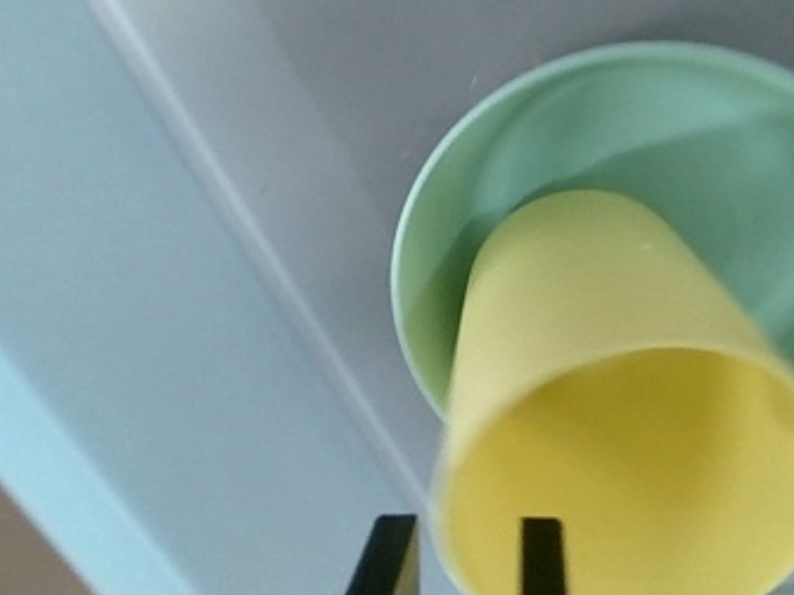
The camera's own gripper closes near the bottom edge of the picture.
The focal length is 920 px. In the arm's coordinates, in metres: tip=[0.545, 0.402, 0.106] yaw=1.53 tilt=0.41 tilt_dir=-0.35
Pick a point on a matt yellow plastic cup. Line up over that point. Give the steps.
Matt yellow plastic cup: at (577, 404)
Spot straight below the gripper: (482, 500)
Offset right in the image ~ 0.014 m
Offset up in the image ~ -0.025 m, ignoring height (the point only appears above the landing spot because of the viewpoint)
Image right, in the arm's axes = (cos(yaw), sin(yaw)) = (cos(1.53), sin(1.53)) = (0.041, 0.999)
Image up, in the arm's axes = (-sin(yaw), cos(yaw)) = (-0.999, 0.041)
Move = offset right * image right + offset up * image up = 0.014 * (0.041, 0.999) + (-0.025) * (-0.999, 0.041) = (0.026, 0.013) m
Goal = tip + move = (0.545, 0.402) + (0.026, 0.013) = (0.571, 0.415) m
Length of the move = sqrt(0.026**2 + 0.013**2) = 0.029 m
Lined up already (within 0.02 m)? 0.029 >= 0.02, so no
